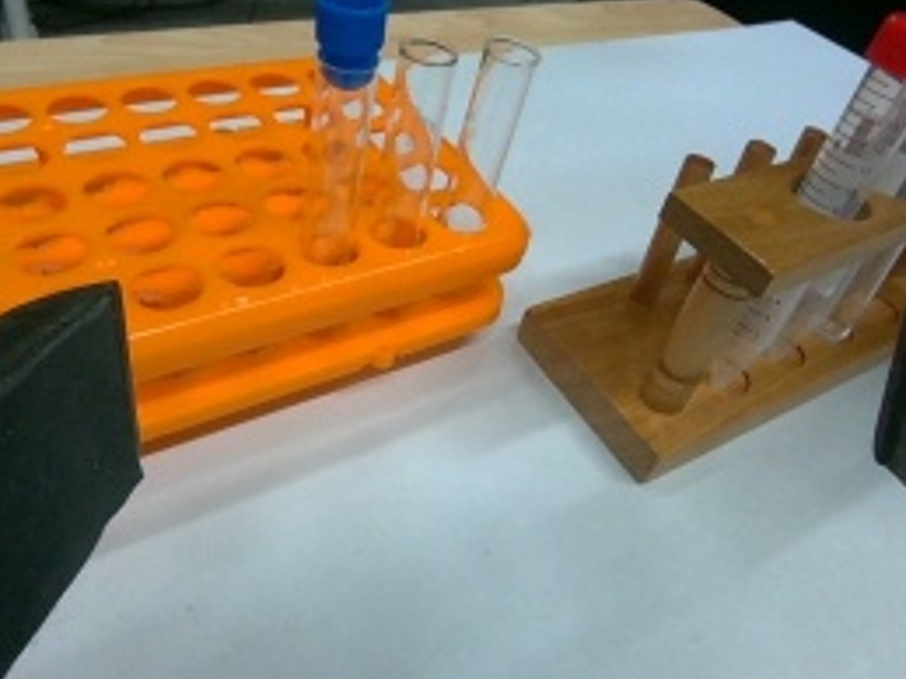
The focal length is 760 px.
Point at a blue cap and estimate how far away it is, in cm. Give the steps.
Position in the image: (348, 1)
Edges: (316, 35), (383, 35)
Size in pixels = 383 - 316 = 67 px
True size ~ 1.5 cm
Depth = focal length * true size / size in pixels = 760 * 1.5 / 67 = 17.0 cm
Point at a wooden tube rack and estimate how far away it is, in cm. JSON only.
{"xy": [596, 334], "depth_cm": 25.5}
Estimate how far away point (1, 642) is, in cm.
6.4
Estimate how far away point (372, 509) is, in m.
0.208
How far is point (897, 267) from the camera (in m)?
0.318
